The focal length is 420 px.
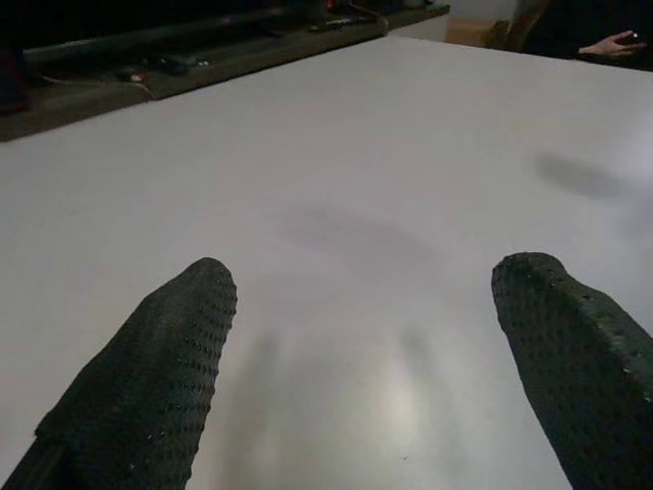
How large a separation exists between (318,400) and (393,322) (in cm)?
6.5

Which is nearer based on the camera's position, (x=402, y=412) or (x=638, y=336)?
(x=638, y=336)

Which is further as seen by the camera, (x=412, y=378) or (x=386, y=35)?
(x=386, y=35)

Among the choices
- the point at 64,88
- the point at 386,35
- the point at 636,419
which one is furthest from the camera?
the point at 386,35

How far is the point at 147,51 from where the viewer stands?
98.2 centimetres

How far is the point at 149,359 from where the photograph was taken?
6.2cm

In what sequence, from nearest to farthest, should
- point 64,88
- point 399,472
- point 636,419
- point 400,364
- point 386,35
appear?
point 636,419
point 399,472
point 400,364
point 64,88
point 386,35

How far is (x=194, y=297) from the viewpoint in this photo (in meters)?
0.079

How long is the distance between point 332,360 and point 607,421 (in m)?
0.165

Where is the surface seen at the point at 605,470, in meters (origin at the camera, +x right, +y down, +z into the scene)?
(0.041, 0.033, 0.062)

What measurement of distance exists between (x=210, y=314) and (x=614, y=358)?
7.0cm

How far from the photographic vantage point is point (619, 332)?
6.4 cm

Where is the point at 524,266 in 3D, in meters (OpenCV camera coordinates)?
(0.042, 0.005, 0.089)

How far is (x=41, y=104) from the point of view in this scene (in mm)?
801

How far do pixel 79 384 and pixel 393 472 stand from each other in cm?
15.0

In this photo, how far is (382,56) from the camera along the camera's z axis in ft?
2.630

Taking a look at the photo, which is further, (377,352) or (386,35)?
(386,35)

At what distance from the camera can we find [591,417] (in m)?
0.065

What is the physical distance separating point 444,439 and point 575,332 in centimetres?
13.5

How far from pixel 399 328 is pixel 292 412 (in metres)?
0.077

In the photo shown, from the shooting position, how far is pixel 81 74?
2.949 ft

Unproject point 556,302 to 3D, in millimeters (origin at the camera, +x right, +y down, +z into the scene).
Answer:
(42, 11, 77)

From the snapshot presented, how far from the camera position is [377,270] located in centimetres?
27.5
